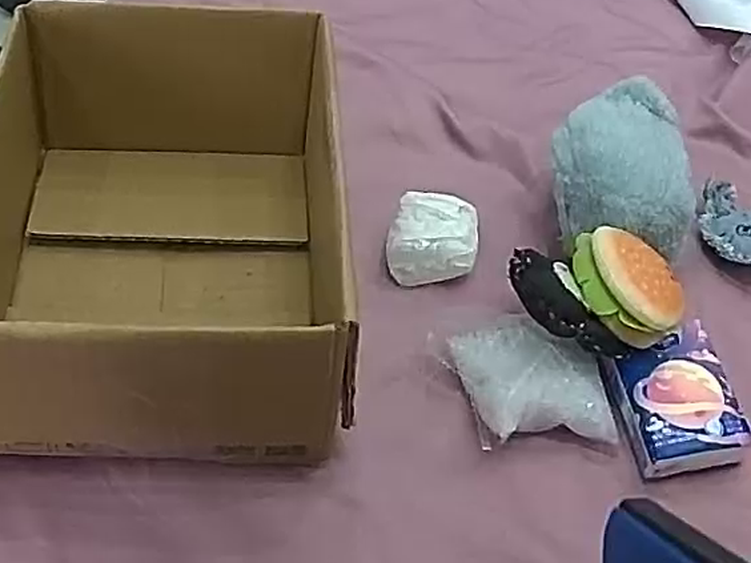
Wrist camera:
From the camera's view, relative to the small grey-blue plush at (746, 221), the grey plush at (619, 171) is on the left.
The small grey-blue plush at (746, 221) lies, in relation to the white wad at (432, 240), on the right side of it in the image.
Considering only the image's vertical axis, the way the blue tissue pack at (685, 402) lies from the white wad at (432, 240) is down.
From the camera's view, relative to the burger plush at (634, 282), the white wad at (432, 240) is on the left.
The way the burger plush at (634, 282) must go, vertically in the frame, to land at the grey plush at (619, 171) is up.
